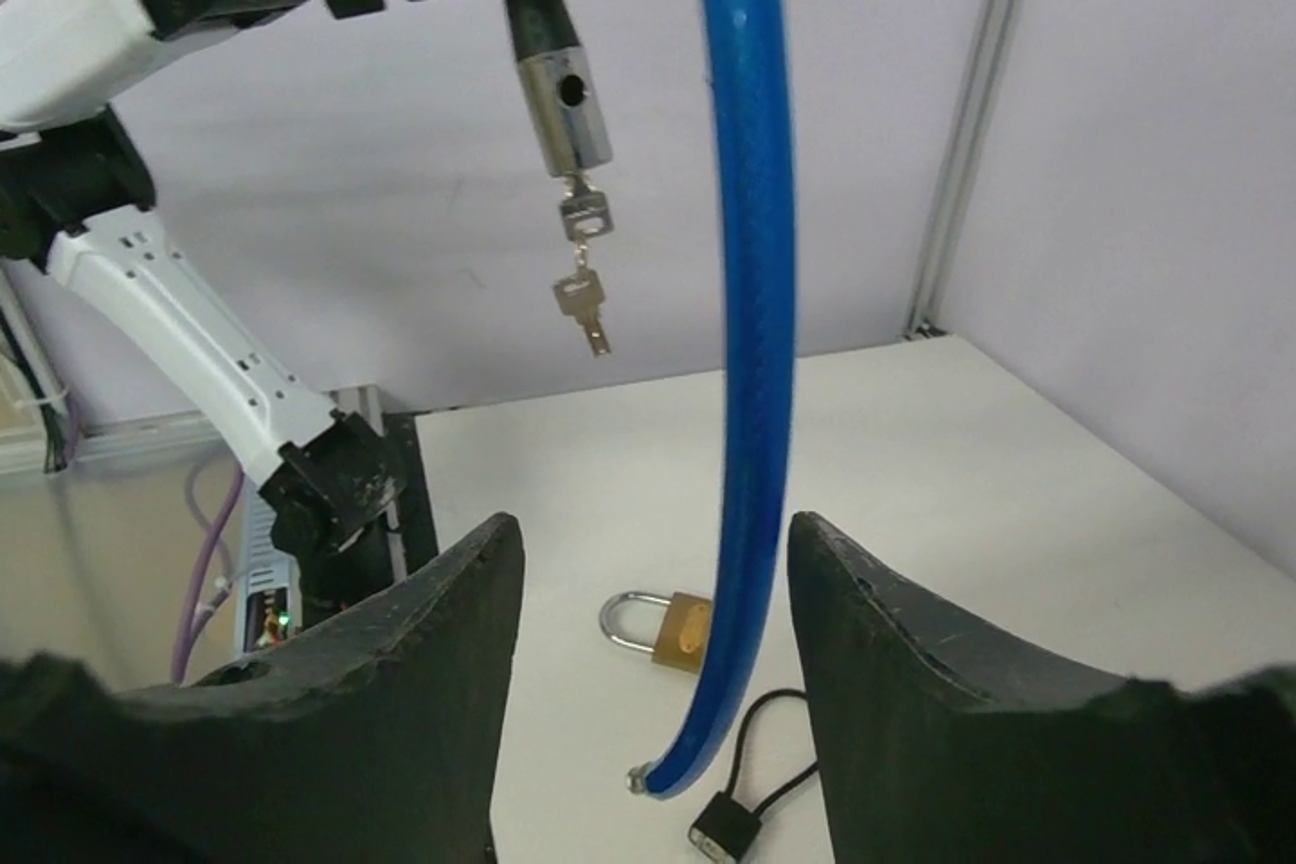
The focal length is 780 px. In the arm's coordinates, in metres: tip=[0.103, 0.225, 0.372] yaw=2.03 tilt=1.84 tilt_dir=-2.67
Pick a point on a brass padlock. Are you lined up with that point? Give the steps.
Brass padlock: at (679, 647)
Where the gripper would land if it went straight down: below the image
Error right in the image ≈ 0.027 m
Error up in the image ≈ 0.262 m
Image right, in the arm's axes = (cos(yaw), sin(yaw)) = (cos(2.03), sin(2.03)) = (-0.443, 0.896)
Image up, in the arm's axes = (-sin(yaw), cos(yaw)) = (-0.896, -0.443)
Move = error right × image right + error up × image up = 0.027 × (-0.443, 0.896) + 0.262 × (-0.896, -0.443) = (-0.247, -0.092) m
Target = tip + move = (0.103, 0.225) + (-0.247, -0.092) = (-0.144, 0.133) m
Length of the move = √((-0.247)² + (-0.092)²) = 0.264 m
Lined up (within 0.02 m)? 0.264 ≥ 0.02, so no
